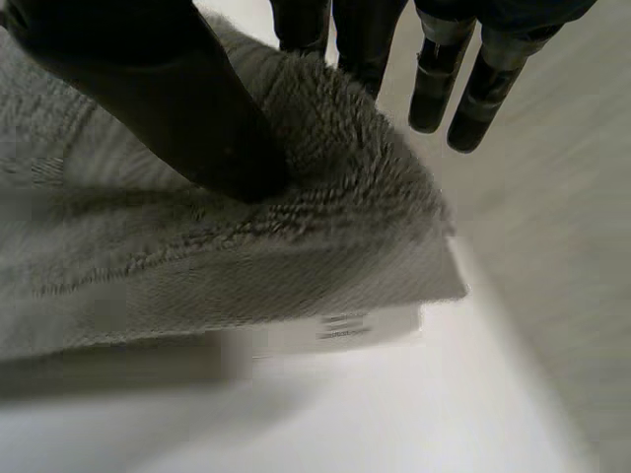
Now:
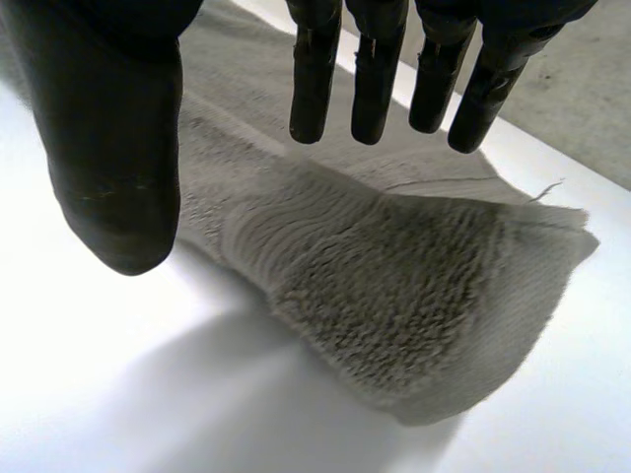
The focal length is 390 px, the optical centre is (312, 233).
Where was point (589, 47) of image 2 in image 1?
[529, 197]
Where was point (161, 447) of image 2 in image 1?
out of view
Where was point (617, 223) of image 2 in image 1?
[472, 376]
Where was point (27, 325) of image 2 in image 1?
out of view
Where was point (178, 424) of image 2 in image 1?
out of view
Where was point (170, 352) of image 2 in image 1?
out of view
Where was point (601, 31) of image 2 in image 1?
[545, 188]
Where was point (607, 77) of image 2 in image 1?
[532, 232]
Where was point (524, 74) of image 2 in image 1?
[469, 190]
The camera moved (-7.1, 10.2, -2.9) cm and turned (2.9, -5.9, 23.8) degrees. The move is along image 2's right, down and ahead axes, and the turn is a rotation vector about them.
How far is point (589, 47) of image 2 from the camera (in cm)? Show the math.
Match in image 1: (529, 197)
Lens distortion: small
With the camera's turn undone = (529, 197) rotated by (-2.9, 5.9, -23.8) degrees = (550, 117)
Parallax in y = 117 − 47 = 70 px
Pixels from centre = 117 − 233 = -116 px
Depth = (focal length × move down − pixels from centre × move ahead) ÷ parallax = (390 × 10.2 − (-116) × (-2.9)) ÷ 70 = (3978 − 336.4) ÷ 70 = 3641.6 ÷ 70 = 52.0 cm
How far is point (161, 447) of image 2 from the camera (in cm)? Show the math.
Match in image 1: out of view, so can't triangulate
Estimated depth ≈ 21.1 cm
